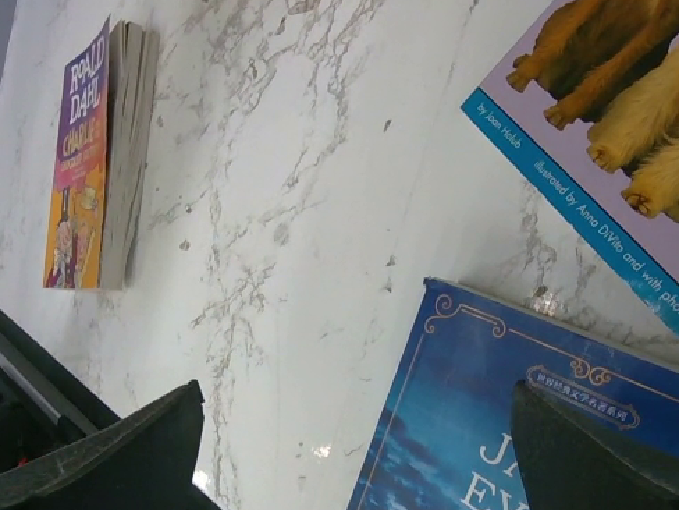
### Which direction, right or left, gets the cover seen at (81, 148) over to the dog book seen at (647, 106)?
right

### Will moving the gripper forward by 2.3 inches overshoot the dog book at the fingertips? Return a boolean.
false

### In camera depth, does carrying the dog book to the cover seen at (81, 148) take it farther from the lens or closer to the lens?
farther

